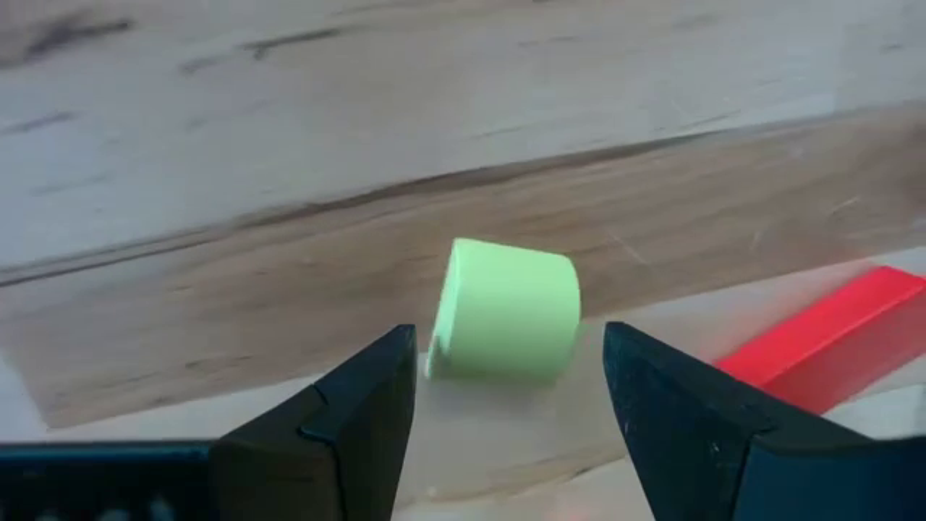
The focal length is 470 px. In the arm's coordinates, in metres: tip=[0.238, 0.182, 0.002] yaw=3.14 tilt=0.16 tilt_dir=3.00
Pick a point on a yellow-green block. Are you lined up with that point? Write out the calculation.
Yellow-green block: pixel (505, 313)
Going straight down, the gripper lands at: (516, 341)
Error right in the picture ≈ -0.003 m
Error up in the picture ≈ 0.008 m
Picture right, in the arm's axes = (cos(yaw), sin(yaw)) = (cos(3.14), sin(3.14)) = (-1.000, 0.002)
Picture up, in the arm's axes = (-sin(yaw), cos(yaw)) = (-0.002, -1.000)
Move = error right × picture right + error up × picture up = -0.003 × (-1.000, 0.002) + 0.008 × (-0.002, -1.000) = (0.003, -0.008) m
Target = tip + move = (0.238, 0.182) + (0.003, -0.008) = (0.241, 0.174) m
Distance to move = √(0.003² + (-0.008)²) = 0.009 m
Lined up (within 0.02 m)? 0.009 < 0.02, so yes
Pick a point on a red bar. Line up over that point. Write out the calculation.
Red bar: pixel (810, 340)
Going straight down, the gripper lands at: (516, 341)
Error right in the picture ≈ 0.092 m
Error up in the picture ≈ -0.015 m
Picture right, in the arm's axes = (cos(yaw), sin(yaw)) = (cos(3.14), sin(3.14)) = (-1.000, 0.002)
Picture up, in the arm's axes = (-sin(yaw), cos(yaw)) = (-0.002, -1.000)
Move = error right × picture right + error up × picture up = 0.092 × (-1.000, 0.002) + (-0.015) × (-0.002, -1.000) = (-0.092, 0.015) m
Target = tip + move = (0.238, 0.182) + (-0.092, 0.015) = (0.146, 0.197) m
Distance to move = √((-0.092)² + 0.015²) = 0.093 m
Lined up already (within 0.02 m)? 0.093 ≥ 0.02, so no
